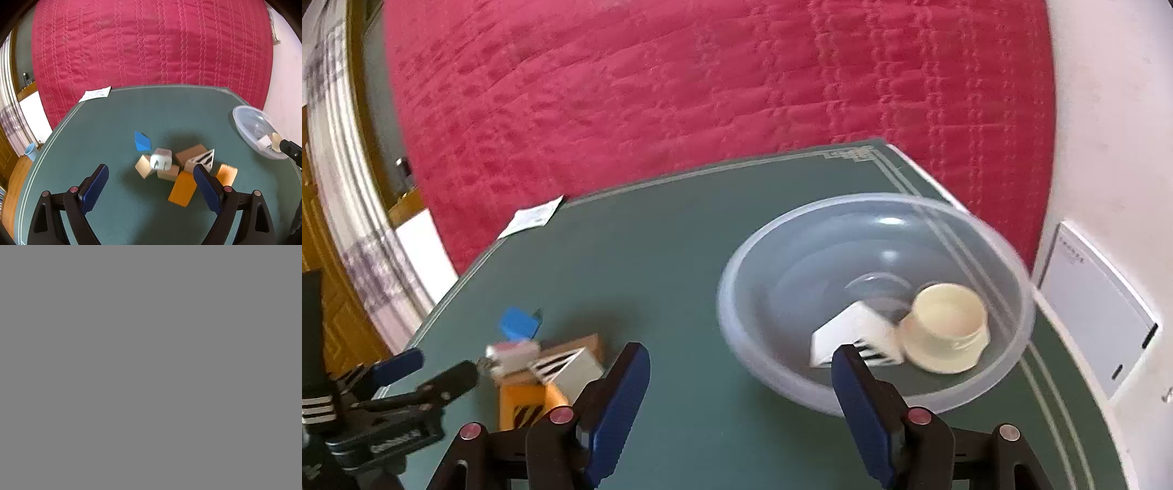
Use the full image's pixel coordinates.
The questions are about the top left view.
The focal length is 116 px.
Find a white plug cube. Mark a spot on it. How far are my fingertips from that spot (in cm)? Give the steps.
Where the fingertips would meet: pixel (151, 162), depth ≈ 13.1 cm
White plug cube: pixel (161, 159), depth ≈ 15.6 cm
Forward = object depth - fingertip depth = 15.6 - 13.1 = 2.5 cm
Right of the fingertips ≈ 1.4 cm
Down from the fingertips ≈ 0.2 cm
Distance = √(forward² + right² + down²) = √(2.5² + 1.4² + 0.2²) = 2.9 cm
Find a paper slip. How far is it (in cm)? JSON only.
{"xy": [96, 93], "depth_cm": 48.3}
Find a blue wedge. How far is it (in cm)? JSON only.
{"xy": [142, 141], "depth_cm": 21.7}
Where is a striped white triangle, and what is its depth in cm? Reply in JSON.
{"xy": [204, 160], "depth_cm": 15.9}
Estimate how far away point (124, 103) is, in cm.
38.4
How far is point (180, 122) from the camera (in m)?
0.288
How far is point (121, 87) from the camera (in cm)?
52.3
